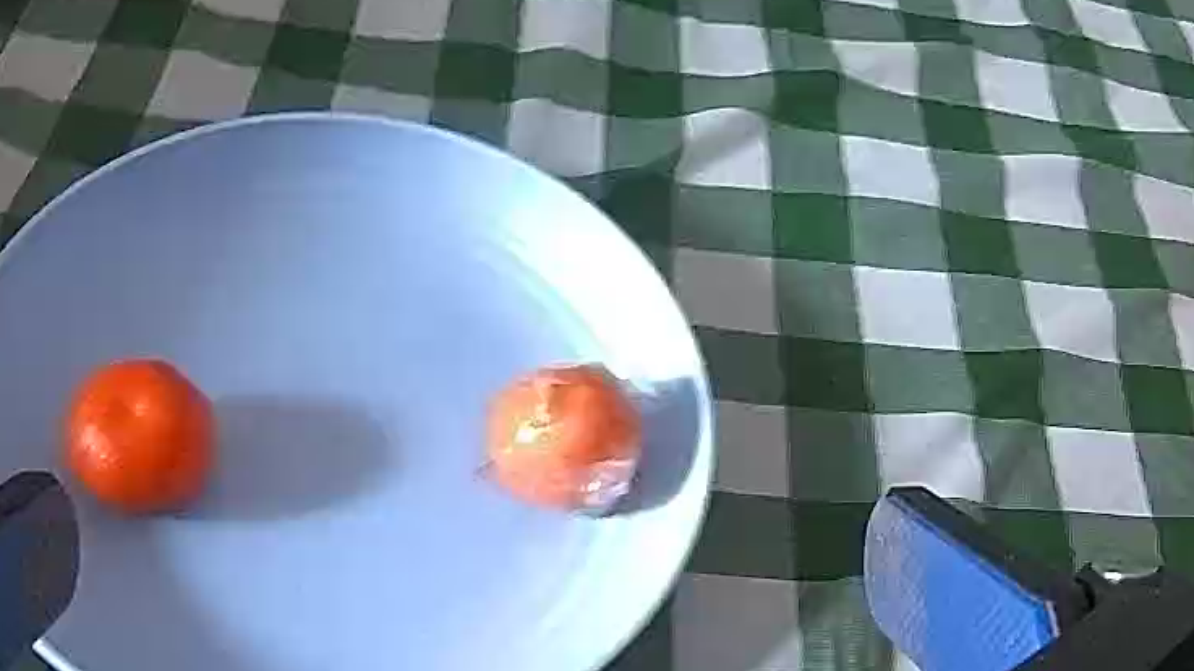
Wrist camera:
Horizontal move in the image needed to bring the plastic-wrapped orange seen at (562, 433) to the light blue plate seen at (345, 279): left.
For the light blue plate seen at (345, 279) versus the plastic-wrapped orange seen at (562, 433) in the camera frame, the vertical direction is up.
